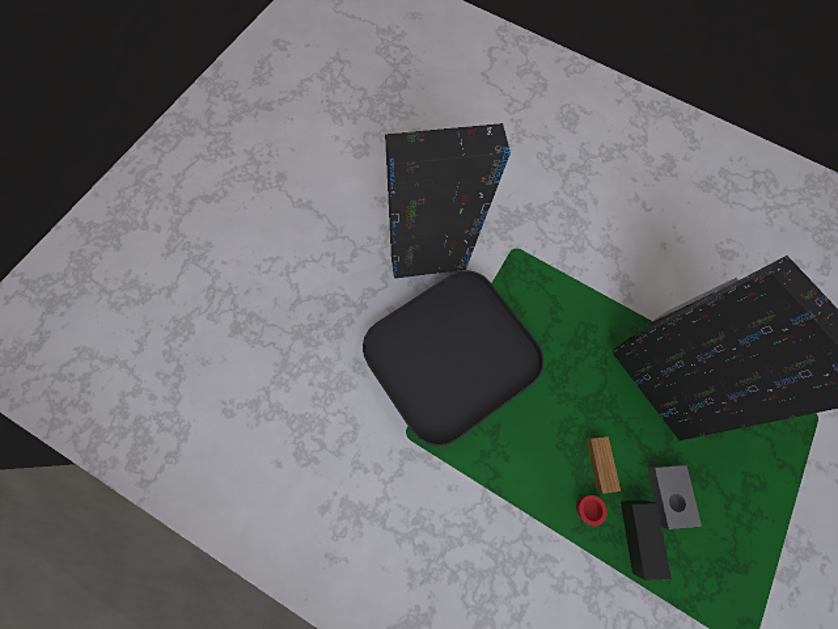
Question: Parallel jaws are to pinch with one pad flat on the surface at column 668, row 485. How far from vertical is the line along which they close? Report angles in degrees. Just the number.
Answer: 0

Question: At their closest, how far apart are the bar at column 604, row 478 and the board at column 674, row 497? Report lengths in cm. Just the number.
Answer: 4.9

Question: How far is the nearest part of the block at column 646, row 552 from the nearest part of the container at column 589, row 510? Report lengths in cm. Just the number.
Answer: 2.6

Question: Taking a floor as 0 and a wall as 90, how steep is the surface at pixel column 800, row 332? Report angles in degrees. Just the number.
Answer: 72

